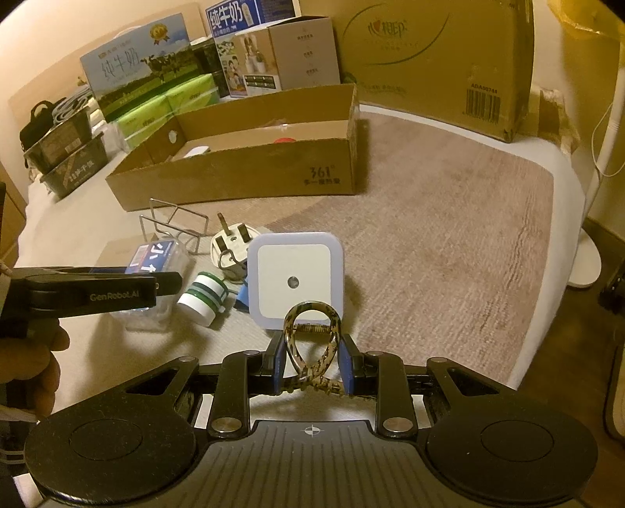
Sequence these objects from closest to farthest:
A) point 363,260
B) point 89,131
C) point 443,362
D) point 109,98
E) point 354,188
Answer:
point 443,362, point 363,260, point 354,188, point 109,98, point 89,131

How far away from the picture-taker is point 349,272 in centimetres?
23.4

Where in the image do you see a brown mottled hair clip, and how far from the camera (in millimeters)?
[313,313], 147 millimeters

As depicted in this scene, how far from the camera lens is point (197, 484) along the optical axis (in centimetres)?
3.8

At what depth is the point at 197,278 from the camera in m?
0.218

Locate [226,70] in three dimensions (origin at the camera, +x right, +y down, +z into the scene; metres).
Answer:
(-0.220, -0.517, 0.605)

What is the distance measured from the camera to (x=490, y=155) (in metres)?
0.317

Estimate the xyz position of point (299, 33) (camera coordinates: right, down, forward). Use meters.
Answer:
(-0.021, -0.387, 0.360)

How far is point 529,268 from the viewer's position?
200 millimetres

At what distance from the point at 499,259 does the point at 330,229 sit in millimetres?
157

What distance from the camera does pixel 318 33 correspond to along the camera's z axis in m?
0.377

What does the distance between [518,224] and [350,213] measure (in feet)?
0.562

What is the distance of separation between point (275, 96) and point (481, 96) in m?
0.320

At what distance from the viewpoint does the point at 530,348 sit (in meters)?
0.160

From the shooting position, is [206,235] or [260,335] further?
[206,235]

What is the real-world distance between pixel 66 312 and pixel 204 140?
1.491 ft

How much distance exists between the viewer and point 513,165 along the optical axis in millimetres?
296

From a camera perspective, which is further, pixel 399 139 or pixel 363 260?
pixel 399 139
